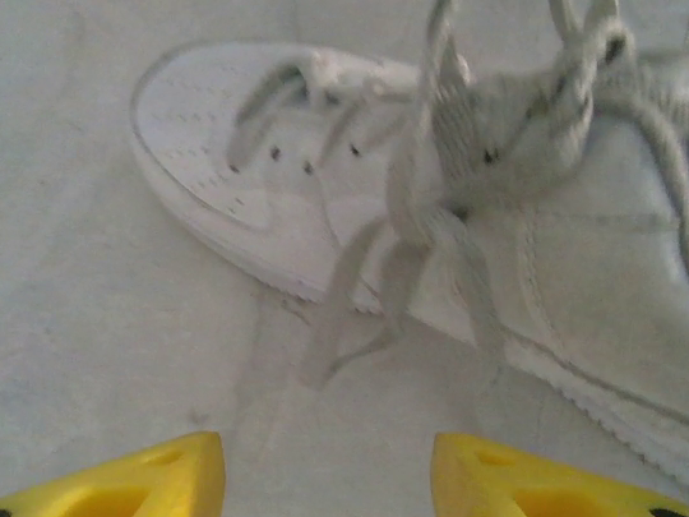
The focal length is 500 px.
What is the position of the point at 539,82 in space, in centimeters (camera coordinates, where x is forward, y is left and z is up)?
(9.5, -3.6, 3.3)

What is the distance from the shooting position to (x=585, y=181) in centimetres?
8.5

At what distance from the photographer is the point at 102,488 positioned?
6.9 centimetres

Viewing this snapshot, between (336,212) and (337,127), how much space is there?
2.2cm

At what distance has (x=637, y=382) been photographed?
9.6cm

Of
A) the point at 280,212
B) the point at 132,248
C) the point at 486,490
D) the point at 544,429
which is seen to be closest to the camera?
the point at 486,490

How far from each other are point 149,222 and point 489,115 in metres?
0.178

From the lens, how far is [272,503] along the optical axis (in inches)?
6.99

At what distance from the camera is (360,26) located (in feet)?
0.798

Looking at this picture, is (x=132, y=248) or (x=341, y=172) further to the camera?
(x=132, y=248)

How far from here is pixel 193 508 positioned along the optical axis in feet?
0.237

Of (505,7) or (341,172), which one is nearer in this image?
(341,172)

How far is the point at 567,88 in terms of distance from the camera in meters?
0.089

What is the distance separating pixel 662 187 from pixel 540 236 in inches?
0.81

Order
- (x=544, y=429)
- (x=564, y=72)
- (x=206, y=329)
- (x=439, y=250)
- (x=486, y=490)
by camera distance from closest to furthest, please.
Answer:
(x=486, y=490) → (x=564, y=72) → (x=439, y=250) → (x=544, y=429) → (x=206, y=329)

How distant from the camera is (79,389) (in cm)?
20.9

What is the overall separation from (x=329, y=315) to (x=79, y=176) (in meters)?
0.154

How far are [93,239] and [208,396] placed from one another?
0.328 feet

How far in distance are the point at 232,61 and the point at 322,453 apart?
143 mm

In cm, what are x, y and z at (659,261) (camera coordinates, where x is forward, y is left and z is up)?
(8.1, -5.0, 0.0)

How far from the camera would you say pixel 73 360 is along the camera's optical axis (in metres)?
0.215

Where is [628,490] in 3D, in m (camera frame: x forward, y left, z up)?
(0.069, -0.039, -0.032)

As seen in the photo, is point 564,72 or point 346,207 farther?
point 346,207
